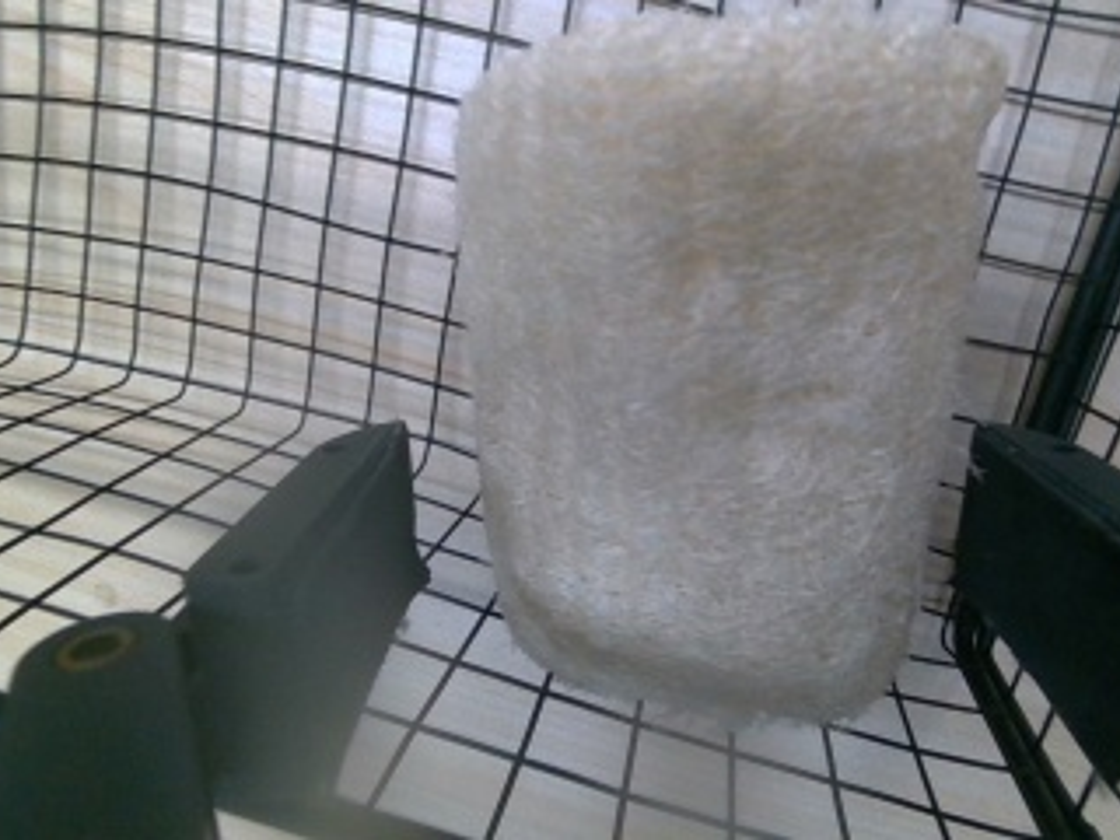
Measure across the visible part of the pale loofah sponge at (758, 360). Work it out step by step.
Physical size ≈ 5.3 cm
Edge pixels: (470, 316), (951, 390)
Apparent size = √((951 − 470)² + (390 − 316)²) = 487 px
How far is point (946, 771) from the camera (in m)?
0.151
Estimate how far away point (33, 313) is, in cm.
16.3
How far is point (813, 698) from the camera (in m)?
0.087
